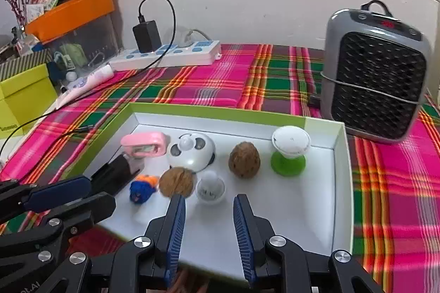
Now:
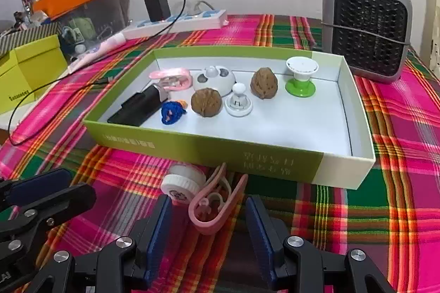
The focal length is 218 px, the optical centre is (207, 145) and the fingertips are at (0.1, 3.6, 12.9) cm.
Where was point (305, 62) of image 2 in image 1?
[295, 137]
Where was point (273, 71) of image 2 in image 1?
[257, 144]
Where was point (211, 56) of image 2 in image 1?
[191, 115]
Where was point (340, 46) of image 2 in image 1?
[341, 105]
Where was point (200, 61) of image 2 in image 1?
[179, 121]
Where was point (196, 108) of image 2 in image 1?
[164, 192]
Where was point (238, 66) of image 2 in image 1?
[221, 129]
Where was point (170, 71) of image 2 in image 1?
[143, 136]
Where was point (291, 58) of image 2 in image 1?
[279, 129]
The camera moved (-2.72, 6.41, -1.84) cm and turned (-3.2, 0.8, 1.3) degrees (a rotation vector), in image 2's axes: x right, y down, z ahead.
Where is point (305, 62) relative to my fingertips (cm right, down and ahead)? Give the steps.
Same point in image 1: (295, 137)
Lens distortion: too large to triangulate
Estimated depth ≈ 18.9 cm
Right of the camera ≈ 9.8 cm
Down from the camera ≈ -8.3 cm
From the fingertips = (right, down, depth) - fingertips = (9.8, -8.3, 18.9) - (0.1, 3.6, 12.9) = (9.7, -11.9, 6.0) cm
If I closed now, would that point be between the fingertips? no
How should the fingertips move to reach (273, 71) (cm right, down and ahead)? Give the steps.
Same point in image 1: (257, 144)
Lens distortion: too large to triangulate
Estimated depth ≈ 23.3 cm
Right of the camera ≈ 7.6 cm
Down from the camera ≈ -8.6 cm
From the fingertips = (right, down, depth) - fingertips = (7.6, -8.6, 23.3) - (0.1, 3.6, 12.9) = (7.5, -12.2, 10.4) cm
If I closed now, would that point be between the fingertips? no
